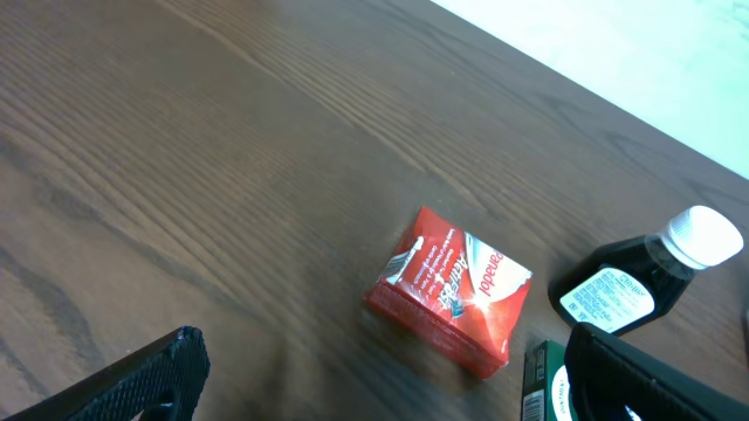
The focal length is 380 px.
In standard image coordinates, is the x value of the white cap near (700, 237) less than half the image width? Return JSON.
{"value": "no"}

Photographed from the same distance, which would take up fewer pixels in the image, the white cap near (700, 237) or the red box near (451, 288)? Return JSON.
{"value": "the white cap"}

